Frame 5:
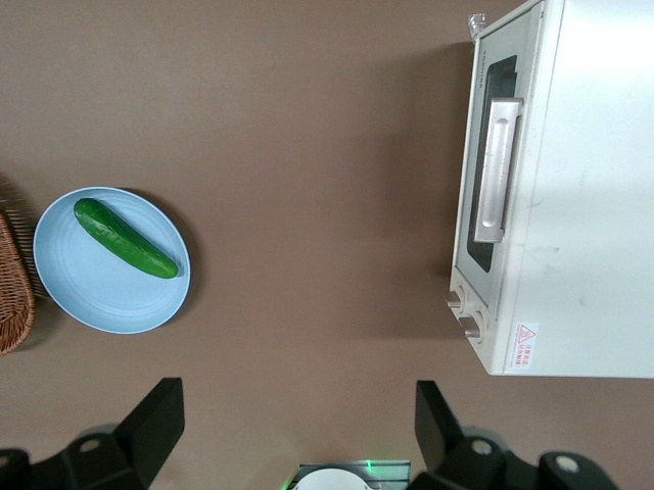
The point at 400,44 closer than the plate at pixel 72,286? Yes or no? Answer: Yes.
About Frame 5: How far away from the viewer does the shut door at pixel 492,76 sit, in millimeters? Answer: I'd estimate 437 mm.
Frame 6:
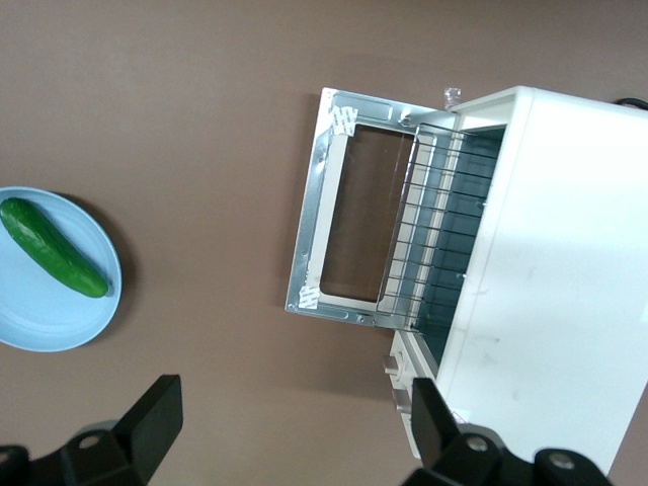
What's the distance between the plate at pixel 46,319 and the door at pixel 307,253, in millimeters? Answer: My estimate is 378 mm.
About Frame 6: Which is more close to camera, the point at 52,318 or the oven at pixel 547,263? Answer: The closer one is the oven at pixel 547,263.
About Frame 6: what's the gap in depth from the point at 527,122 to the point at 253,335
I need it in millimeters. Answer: Roughly 259 mm.
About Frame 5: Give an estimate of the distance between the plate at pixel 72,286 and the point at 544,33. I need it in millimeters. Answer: ~663 mm
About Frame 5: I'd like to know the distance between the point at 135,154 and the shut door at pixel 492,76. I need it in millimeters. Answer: Straight line: 465 mm.
